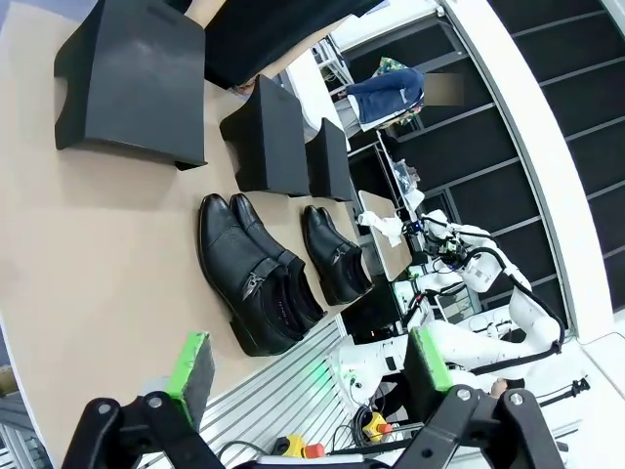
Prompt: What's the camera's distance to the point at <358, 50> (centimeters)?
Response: around 531 centimeters

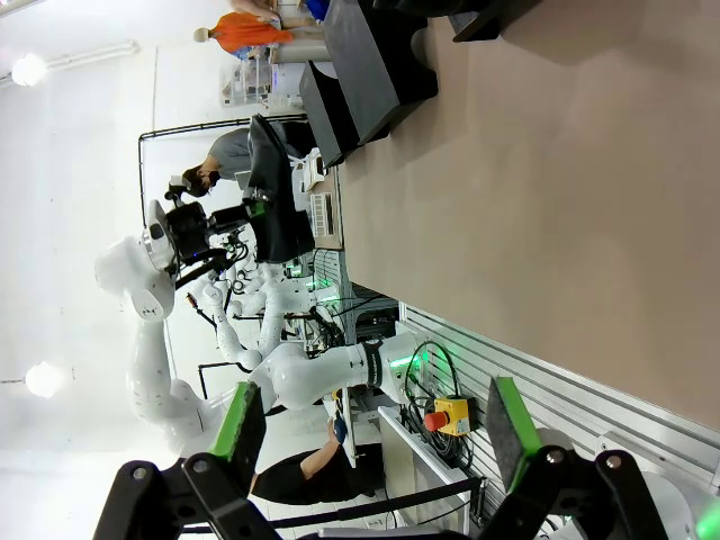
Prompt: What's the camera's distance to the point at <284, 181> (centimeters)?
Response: around 68 centimeters

